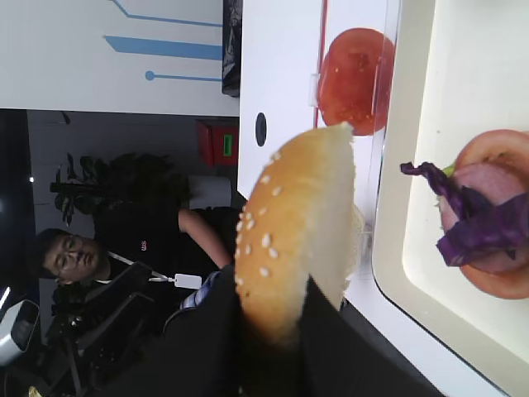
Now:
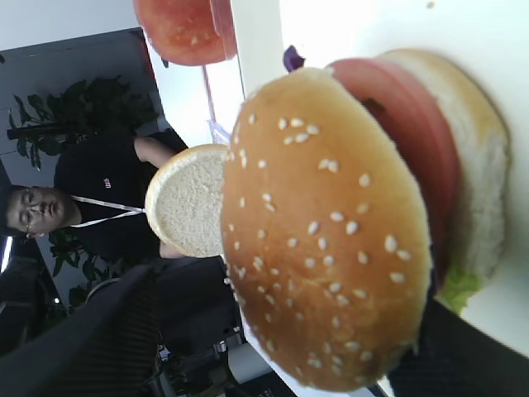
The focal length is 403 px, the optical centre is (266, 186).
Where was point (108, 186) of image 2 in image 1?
[144, 249]
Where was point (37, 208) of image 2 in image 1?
[74, 254]
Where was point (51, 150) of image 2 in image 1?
[86, 208]
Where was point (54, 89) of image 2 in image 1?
[104, 156]
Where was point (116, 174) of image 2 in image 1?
[154, 239]
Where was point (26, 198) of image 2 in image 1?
[68, 243]
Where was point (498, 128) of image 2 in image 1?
out of view
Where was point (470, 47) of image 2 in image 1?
out of view
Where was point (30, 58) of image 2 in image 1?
[93, 125]
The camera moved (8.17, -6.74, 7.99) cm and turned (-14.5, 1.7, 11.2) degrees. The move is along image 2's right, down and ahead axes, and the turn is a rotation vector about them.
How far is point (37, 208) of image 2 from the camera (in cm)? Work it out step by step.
Match in image 1: (74, 254)
Lens distortion: small
With the camera's turn undone = (74, 254) rotated by (14.5, -1.7, -11.2) degrees = (70, 189)
Disparity in x = 70 - 37 = 33 px
Pixels from centre = 70 - 266 = -196 px
Depth = (focal length * move right - pixels from centre * move ahead) / disparity = (403 * 8.17 - (-196) * 7.99) / 33 = (3292.51 - (-1566.04)) / 33 = 4858.55 / 33 = 147.2 cm
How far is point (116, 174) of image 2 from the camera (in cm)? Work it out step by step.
Match in image 1: (154, 239)
Lens distortion: small
With the camera's turn undone = (154, 239) rotated by (14.5, -1.7, -11.2) degrees = (144, 159)
Disparity in x = 144 - 116 = 28 px
Pixels from centre = 144 - 266 = -122 px
Depth = (focal length * move right - pixels from centre * move ahead) / disparity = (403 * 8.17 - (-122) * 7.99) / 28 = (3292.51 - (-974.78)) / 28 = 4267.29 / 28 = 152.4 cm
